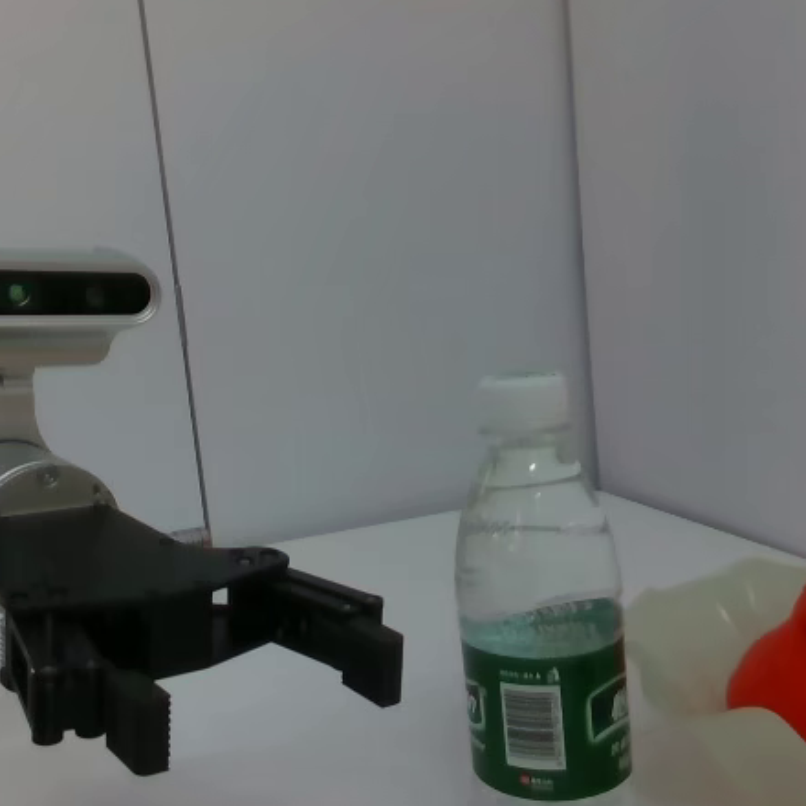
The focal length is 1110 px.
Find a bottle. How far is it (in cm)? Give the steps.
Pixel: (539, 662)
Endpoints: (458, 618), (621, 605)
Size in the image = √((621 - 458)² + (618 - 605)²) = 164 px
Actual size ≈ 5.8 cm
Depth = focal length × actual size / size in the image = 1110 × 5.8 / 164 = 39.3 cm
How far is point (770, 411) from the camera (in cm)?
73.4
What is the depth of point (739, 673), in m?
0.470
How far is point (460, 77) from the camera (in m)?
0.890
